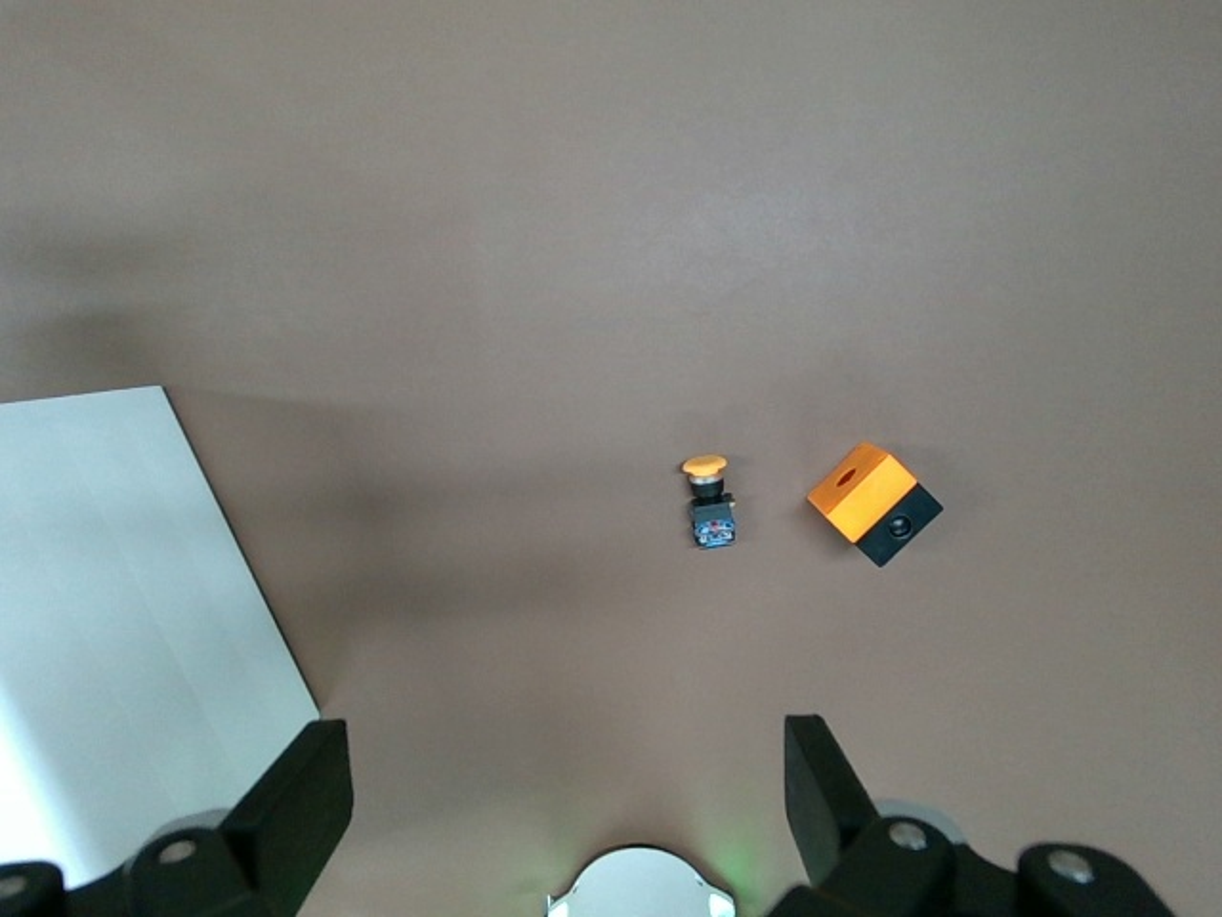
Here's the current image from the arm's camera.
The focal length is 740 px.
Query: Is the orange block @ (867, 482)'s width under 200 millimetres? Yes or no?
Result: yes
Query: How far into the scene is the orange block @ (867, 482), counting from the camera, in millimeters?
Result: 585 millimetres
